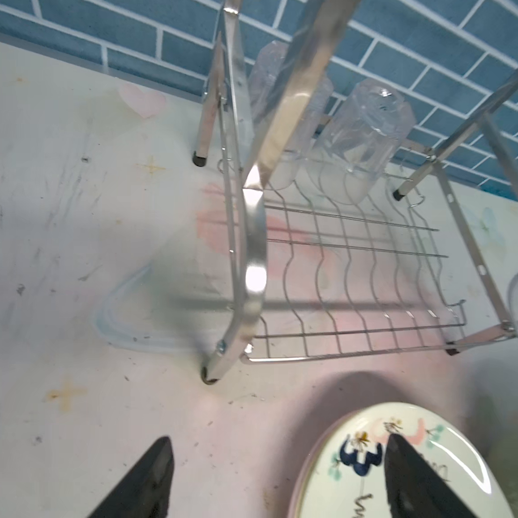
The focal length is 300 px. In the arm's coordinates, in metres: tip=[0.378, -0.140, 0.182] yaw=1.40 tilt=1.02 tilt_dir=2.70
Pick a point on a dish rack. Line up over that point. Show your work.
Dish rack: pixel (255, 241)
Spot straight below the gripper: (182, 451)
Error right in the image ≈ -0.001 m
Error up in the image ≈ 0.086 m
Image right, in the arm's axes = (cos(yaw), sin(yaw)) = (cos(1.40), sin(1.40)) = (0.170, 0.985)
Image up, in the arm's axes = (-sin(yaw), cos(yaw)) = (-0.985, 0.170)
Move = error right × image right + error up × image up = -0.001 × (0.170, 0.985) + 0.086 × (-0.985, 0.170) = (-0.085, 0.014) m
Target = tip + move = (0.378, -0.140) + (-0.085, 0.014) = (0.293, -0.126) m
Distance to move = √((-0.085)² + 0.014²) = 0.086 m
Lined up before the move (within 0.02 m)? 0.086 ≥ 0.02, so no
